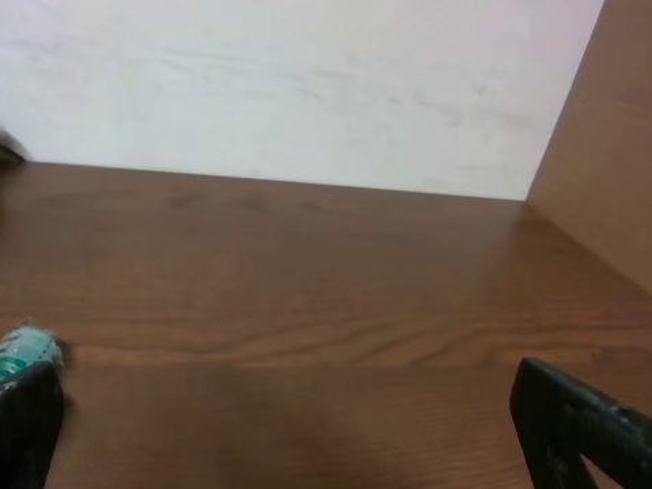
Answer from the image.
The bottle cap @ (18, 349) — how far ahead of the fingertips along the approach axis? 12.9 centimetres
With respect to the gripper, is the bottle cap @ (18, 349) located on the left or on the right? left
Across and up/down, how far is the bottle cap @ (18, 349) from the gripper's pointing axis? left: 15.1 centimetres, down: 8.8 centimetres
